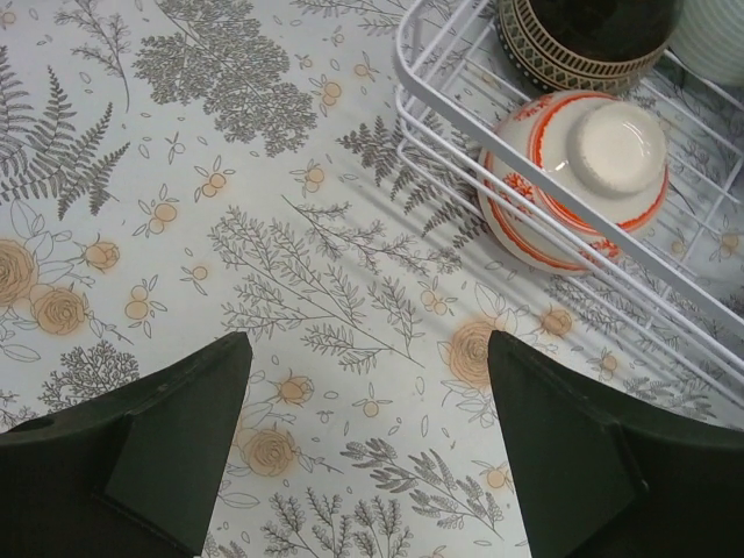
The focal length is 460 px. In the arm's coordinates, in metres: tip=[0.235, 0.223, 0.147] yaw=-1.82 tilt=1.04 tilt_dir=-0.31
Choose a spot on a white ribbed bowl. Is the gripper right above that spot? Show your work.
White ribbed bowl: at (706, 41)
Going straight down, the gripper lands at: (347, 349)
Offset right in the image: about 0.222 m
Offset up in the image: about 0.195 m
Image right, in the arm's axes = (cos(yaw), sin(yaw)) = (cos(-1.82), sin(-1.82)) = (-0.247, -0.969)
Image up, in the arm's axes = (-sin(yaw), cos(yaw)) = (0.969, -0.247)
Move = offset right * image right + offset up * image up = 0.222 * (-0.247, -0.969) + 0.195 * (0.969, -0.247) = (0.134, -0.263) m
New position = tip + move = (0.235, 0.223) + (0.134, -0.263) = (0.369, -0.040) m
Length of the move = sqrt(0.134^2 + (-0.263)^2) = 0.295 m
Lined up (within 0.02 m)? 0.295 >= 0.02, so no
